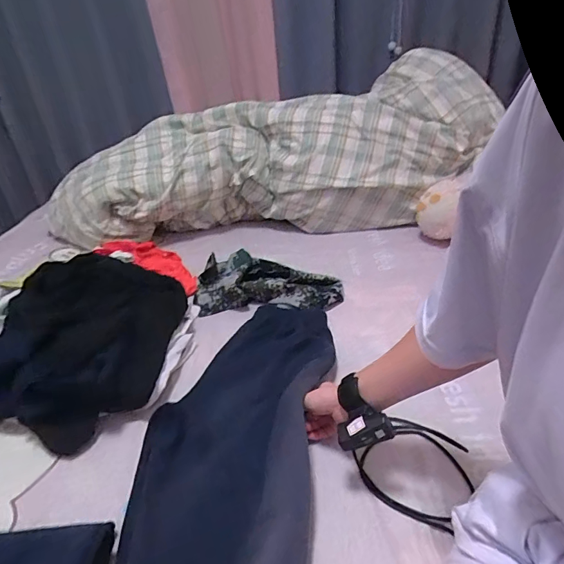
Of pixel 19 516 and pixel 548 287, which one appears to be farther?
pixel 19 516

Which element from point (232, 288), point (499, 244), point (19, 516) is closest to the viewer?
point (499, 244)

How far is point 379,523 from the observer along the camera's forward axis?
1.767ft

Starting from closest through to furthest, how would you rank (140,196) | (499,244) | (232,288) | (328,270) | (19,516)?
(499,244) → (19,516) → (232,288) → (328,270) → (140,196)

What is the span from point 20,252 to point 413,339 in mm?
1255

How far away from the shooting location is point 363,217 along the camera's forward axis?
1246mm

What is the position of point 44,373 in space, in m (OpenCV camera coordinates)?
(-0.363, 0.140, 0.628)

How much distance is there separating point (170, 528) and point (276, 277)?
0.572m

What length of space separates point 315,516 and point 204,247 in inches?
34.65

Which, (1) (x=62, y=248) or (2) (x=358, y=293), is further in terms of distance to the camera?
(1) (x=62, y=248)

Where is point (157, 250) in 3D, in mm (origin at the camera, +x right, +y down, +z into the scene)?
(-361, -92, 1188)

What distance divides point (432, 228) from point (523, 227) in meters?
0.891

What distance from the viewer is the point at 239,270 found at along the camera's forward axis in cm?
99.8

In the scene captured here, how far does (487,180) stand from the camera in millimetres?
298

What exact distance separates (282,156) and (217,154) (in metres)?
0.198

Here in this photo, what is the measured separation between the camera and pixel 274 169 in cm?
127.6

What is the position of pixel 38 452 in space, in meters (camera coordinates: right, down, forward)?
(-0.396, 0.277, 0.668)

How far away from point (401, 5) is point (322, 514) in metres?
1.942

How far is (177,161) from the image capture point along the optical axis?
125.5 centimetres

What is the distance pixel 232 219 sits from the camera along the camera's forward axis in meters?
1.392

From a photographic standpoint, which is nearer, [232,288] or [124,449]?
[124,449]

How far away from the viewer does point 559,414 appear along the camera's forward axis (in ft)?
0.866

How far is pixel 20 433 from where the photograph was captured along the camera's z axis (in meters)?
0.697
